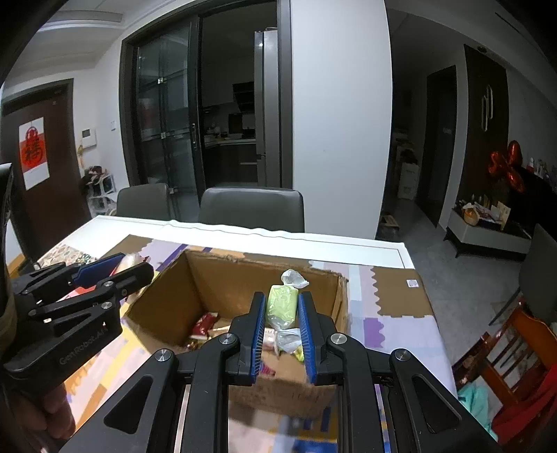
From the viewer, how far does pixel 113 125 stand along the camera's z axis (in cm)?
134.1

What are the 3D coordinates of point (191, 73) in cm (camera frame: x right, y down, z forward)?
(-66.5, -123.0, 112.0)

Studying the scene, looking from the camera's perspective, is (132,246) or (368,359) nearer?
(368,359)

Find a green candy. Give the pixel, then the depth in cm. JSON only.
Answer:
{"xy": [282, 307], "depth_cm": 11.7}

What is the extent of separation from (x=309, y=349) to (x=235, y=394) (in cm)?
19.1

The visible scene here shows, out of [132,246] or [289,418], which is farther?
[132,246]

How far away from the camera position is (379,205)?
4.201 feet

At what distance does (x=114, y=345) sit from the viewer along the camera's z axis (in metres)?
0.283

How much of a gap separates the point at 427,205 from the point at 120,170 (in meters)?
3.756

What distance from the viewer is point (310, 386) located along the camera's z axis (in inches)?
5.24

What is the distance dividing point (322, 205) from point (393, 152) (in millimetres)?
2519

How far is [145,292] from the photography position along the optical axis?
220mm

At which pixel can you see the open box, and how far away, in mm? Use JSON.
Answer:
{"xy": [167, 307], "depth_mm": 263}

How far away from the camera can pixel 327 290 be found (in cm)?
26.5

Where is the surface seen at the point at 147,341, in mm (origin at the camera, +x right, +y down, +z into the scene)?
(-147, 111, 182)

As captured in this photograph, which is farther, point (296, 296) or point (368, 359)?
point (296, 296)

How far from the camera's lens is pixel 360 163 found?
1181 mm

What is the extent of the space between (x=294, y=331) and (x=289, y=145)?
127.5 centimetres

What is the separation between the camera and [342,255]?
54.4 cm
